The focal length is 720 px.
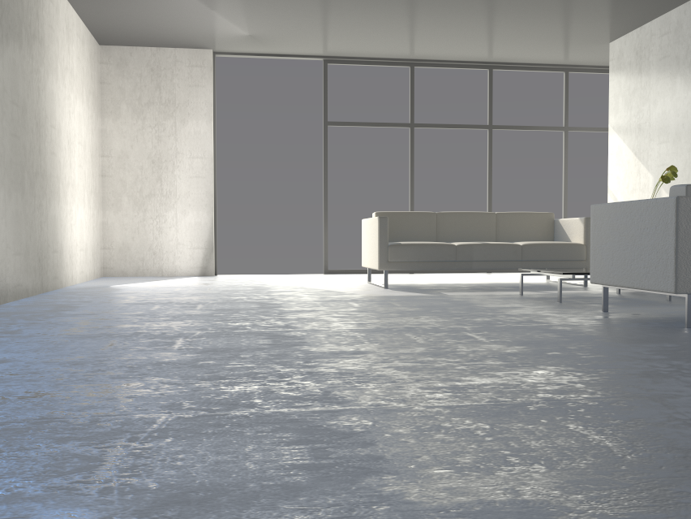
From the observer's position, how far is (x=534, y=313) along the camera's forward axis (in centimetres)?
388

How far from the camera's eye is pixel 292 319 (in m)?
3.62

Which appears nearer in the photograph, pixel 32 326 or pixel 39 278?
pixel 32 326

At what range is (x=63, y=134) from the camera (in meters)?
6.14

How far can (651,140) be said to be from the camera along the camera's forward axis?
695 cm

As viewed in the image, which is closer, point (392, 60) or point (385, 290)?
point (385, 290)

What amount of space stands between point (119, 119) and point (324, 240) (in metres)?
2.62

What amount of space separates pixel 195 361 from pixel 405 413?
960mm

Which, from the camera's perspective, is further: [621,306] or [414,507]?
[621,306]

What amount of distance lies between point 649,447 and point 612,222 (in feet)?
8.43

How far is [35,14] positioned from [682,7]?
5.44 metres

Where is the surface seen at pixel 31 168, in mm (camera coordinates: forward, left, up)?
(5160, 2253, 651)

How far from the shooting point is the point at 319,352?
101 inches

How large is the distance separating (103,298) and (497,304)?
8.71 ft

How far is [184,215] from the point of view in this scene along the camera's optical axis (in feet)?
26.1

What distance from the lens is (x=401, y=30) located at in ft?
23.8

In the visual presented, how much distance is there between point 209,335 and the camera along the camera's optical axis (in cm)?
303

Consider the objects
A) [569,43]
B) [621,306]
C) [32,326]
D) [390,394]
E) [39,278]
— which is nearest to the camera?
[390,394]

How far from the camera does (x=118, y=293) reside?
540cm

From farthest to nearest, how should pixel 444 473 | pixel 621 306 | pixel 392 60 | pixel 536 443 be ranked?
1. pixel 392 60
2. pixel 621 306
3. pixel 536 443
4. pixel 444 473

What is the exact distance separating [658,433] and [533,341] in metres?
1.35

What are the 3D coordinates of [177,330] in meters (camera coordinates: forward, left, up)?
(3.20, 0.75, -0.31)

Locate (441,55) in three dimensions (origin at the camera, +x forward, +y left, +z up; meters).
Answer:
(8.24, -1.10, 2.32)
